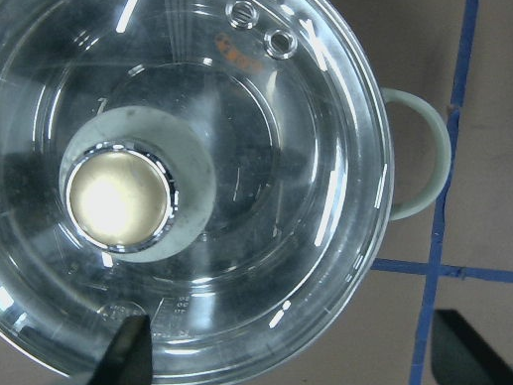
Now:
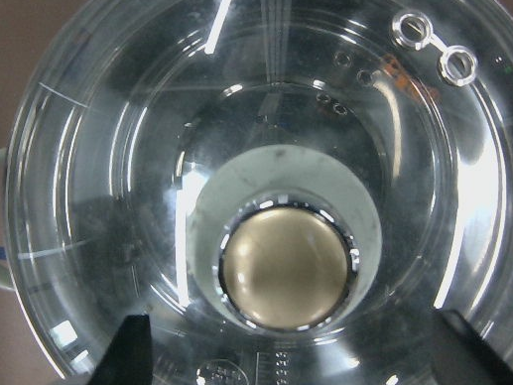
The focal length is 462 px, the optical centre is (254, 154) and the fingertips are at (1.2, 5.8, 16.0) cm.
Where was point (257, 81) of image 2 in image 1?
[165, 60]
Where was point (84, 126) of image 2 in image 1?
[1, 94]
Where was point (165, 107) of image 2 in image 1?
[86, 80]
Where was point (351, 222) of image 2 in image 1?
[188, 167]
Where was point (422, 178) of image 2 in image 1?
[302, 145]
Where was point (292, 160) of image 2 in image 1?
[140, 118]
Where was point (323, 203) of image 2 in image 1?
[157, 151]
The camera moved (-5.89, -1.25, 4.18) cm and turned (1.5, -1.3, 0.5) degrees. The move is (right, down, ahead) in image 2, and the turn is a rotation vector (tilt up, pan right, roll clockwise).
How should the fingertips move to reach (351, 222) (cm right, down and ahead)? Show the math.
Match in image 1: (188, 167)
Lens distortion: small
Corrected for the turn = (188, 167) rotated by (-1.5, 1.3, -0.5) degrees = (199, 180)
Disparity in x = 199 - 351 = -152 px
Pixels from centre = 199 - 254 = -55 px
Depth = (focal length * move right - pixels from centre * move ahead) / disparity = (462 * (-5.89) - (-55) * 4.18) / (-152) = (-2721.18 - (-229.9)) / (-152) = -2491.28 / (-152) = 16.4 cm
Right of the camera = (x - centre x) * depth / focal length = (351 - 254) * 16.4 / 462 = 3.4 cm
Down from the camera = (y - centre y) * depth / focal length = (222 - 154) * 16.4 / 462 = 2.4 cm
From the fingertips = (right, down, depth) - fingertips = (3.4, 2.4, 16.4) - (1.2, 5.8, 16.0) = (2.2, -3.4, 0.4) cm
Between the fingers? no
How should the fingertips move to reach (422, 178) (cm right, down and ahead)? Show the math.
Match in image 1: (302, 145)
Lens distortion: small
Corrected for the turn = (302, 145) rotated by (-1.5, 1.3, -0.5) degrees = (313, 157)
Disparity in x = 313 - 422 = -109 px
Pixels from centre = 313 - 254 = 59 px
Depth = (focal length * move right - pixels from centre * move ahead) / disparity = (462 * (-5.89) - 59 * 4.18) / (-109) = (-2721.18 - 246.62) / (-109) = -2967.8 / (-109) = 27.2 cm
Right of the camera = (x - centre x) * depth / focal length = (422 - 254) * 27.2 / 462 = 9.9 cm
Down from the camera = (y - centre y) * depth / focal length = (178 - 154) * 27.2 / 462 = 1.4 cm
From the fingertips = (right, down, depth) - fingertips = (9.9, 1.4, 27.2) - (1.2, 5.8, 16.0) = (8.7, -4.4, 11.2) cm
Between the fingers? no
